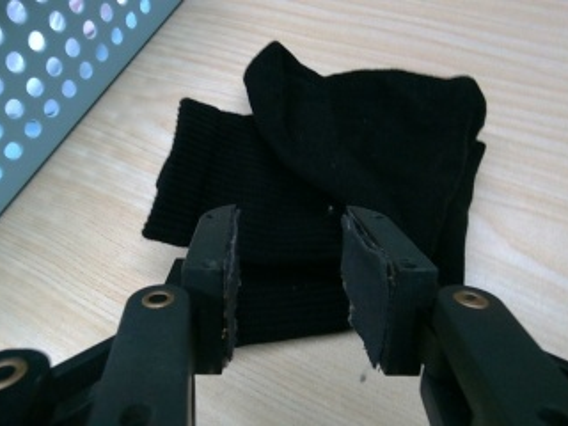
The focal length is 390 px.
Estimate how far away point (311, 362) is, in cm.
15.6
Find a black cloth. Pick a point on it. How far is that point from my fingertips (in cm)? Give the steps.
Where the fingertips would meet: pixel (287, 235), depth ≈ 11.2 cm
Black cloth: pixel (357, 137), depth ≈ 18.9 cm
Forward = object depth - fingertip depth = 18.9 - 11.2 = 7.7 cm
Right of the fingertips ≈ 4.0 cm
Down from the fingertips ≈ -4.3 cm
Distance = sqrt(forward^2 + right^2 + down^2) = sqrt(7.7^2 + 4.0^2 + (-4.3)^2) = 9.7 cm
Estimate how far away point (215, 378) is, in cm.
15.7
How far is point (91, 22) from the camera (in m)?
0.208
